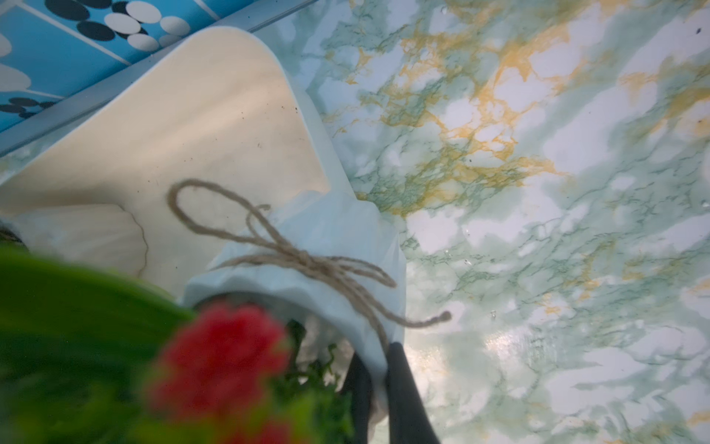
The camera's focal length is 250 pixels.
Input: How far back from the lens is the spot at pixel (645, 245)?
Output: 0.217 meters.
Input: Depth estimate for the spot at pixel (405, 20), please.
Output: 0.219 meters.
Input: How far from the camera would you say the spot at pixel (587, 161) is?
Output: 0.215 meters.
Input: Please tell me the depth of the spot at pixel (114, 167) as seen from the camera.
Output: 0.255 meters.
